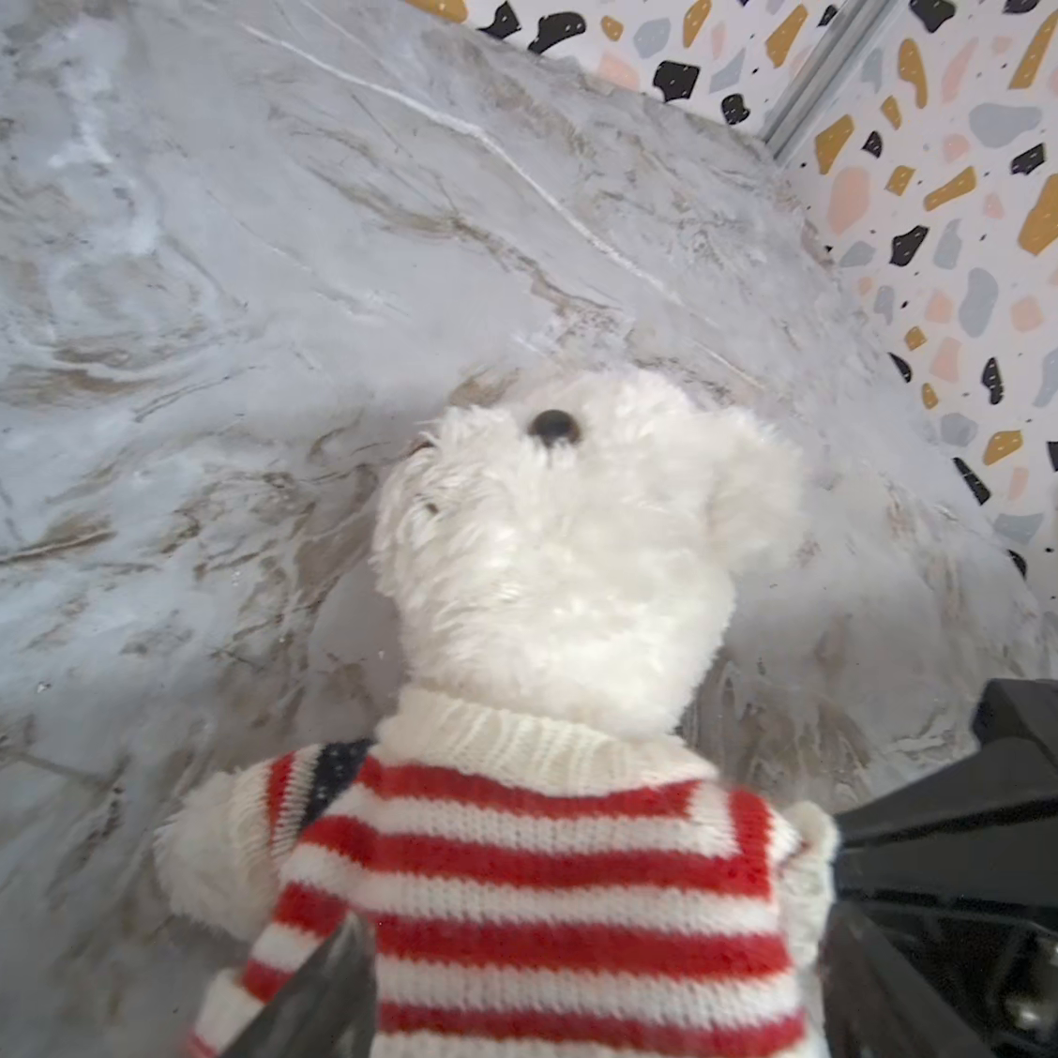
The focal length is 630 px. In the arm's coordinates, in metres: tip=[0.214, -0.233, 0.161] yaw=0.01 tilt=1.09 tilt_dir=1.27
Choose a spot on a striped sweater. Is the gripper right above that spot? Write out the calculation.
Striped sweater: pixel (592, 900)
Going straight down, the gripper lands at: (474, 971)
Error right in the picture ≈ 0.020 m
Error up in the picture ≈ 0.012 m
Picture right, in the arm's axes = (cos(yaw), sin(yaw)) = (cos(0.01), sin(0.01)) = (1.000, 0.010)
Picture up, in the arm's axes = (-sin(yaw), cos(yaw)) = (-0.010, 1.000)
Move = error right × picture right + error up × picture up = 0.020 × (1.000, 0.010) + 0.012 × (-0.010, 1.000) = (0.020, 0.012) m
Target = tip + move = (0.214, -0.233) + (0.020, 0.012) = (0.234, -0.221) m
Length of the move = √(0.020² + 0.012²) = 0.023 m
Lined up (within 0.02 m)? 0.023 ≥ 0.02, so no
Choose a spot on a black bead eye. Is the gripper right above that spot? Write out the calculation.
Black bead eye: pixel (554, 428)
Going straight down, the gripper lands at: (474, 971)
Error right in the picture ≈ 0.006 m
Error up in the picture ≈ 0.129 m
Picture right, in the arm's axes = (cos(yaw), sin(yaw)) = (cos(0.01), sin(0.01)) = (1.000, 0.010)
Picture up, in the arm's axes = (-sin(yaw), cos(yaw)) = (-0.010, 1.000)
Move = error right × picture right + error up × picture up = 0.006 × (1.000, 0.010) + 0.129 × (-0.010, 1.000) = (0.005, 0.129) m
Target = tip + move = (0.214, -0.233) + (0.005, 0.129) = (0.219, -0.104) m
Length of the move = √(0.005² + 0.129²) = 0.129 m
Lined up (within 0.02 m)? 0.129 ≥ 0.02, so no
